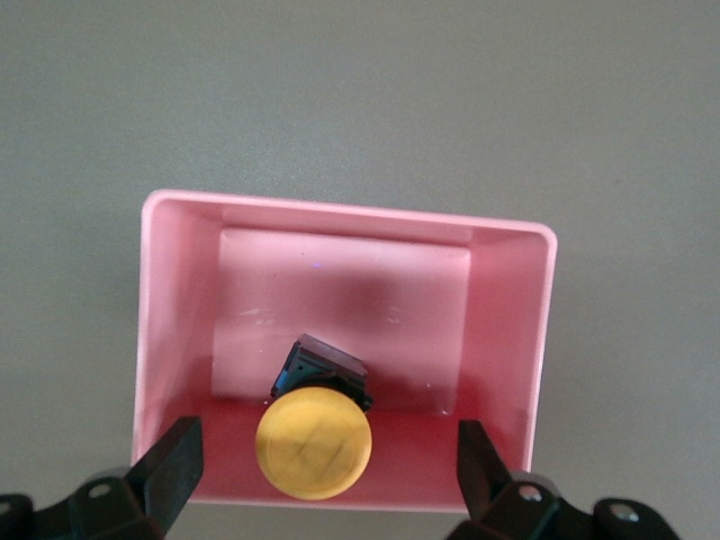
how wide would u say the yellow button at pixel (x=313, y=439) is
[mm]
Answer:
Approx. 38 millimeters
